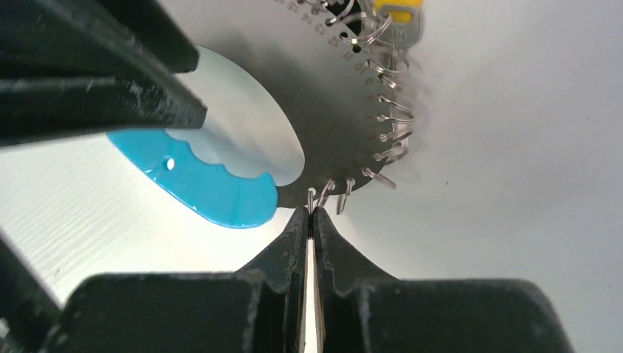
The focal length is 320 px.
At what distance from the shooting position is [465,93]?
0.558 feet

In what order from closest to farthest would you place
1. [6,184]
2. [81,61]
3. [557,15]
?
[81,61], [557,15], [6,184]

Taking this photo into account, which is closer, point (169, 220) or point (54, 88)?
point (54, 88)

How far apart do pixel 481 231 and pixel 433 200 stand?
0.033 m

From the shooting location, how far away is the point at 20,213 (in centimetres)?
19.8

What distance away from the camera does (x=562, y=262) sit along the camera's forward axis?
0.175 m

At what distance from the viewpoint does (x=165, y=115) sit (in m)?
0.122

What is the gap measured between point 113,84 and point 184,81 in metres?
0.082

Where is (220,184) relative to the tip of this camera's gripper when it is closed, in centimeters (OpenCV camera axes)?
(-4.6, -1.3, 1.2)

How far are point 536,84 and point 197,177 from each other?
0.185 m

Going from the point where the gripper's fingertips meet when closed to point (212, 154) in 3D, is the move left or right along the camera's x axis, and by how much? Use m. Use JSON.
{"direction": "left", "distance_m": 0.056}

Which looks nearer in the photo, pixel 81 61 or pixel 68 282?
pixel 81 61

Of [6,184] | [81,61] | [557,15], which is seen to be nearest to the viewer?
[81,61]

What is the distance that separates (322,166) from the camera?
0.178 m

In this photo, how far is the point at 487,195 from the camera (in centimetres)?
17.5

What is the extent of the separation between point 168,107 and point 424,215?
0.460 feet

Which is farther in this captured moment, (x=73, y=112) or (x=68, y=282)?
(x=68, y=282)

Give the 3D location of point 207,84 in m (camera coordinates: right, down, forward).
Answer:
(-0.061, -0.053, 0.179)

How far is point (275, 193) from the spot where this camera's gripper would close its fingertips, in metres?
0.025

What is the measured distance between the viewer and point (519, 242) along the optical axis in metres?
0.176

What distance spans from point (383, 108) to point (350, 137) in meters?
0.024

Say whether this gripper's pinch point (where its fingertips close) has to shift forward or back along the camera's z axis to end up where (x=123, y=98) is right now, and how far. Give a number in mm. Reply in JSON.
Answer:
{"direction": "back", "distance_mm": 41}

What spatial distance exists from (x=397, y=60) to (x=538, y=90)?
0.254ft

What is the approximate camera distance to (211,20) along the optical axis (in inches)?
6.87

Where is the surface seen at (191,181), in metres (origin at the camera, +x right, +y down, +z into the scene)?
(-0.062, 0.002, 0.160)

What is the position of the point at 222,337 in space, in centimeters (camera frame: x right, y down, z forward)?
(-0.9, 1.5, 3.0)

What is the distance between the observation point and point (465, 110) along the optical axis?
171 mm
